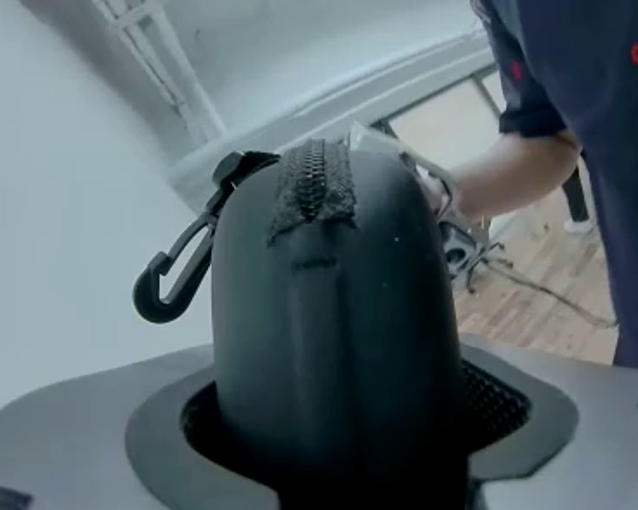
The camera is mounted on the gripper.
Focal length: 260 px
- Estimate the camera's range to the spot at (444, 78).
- Roughly 248.2 cm
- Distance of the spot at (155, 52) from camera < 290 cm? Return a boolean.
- True
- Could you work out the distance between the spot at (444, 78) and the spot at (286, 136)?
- Roughly 211.6 cm
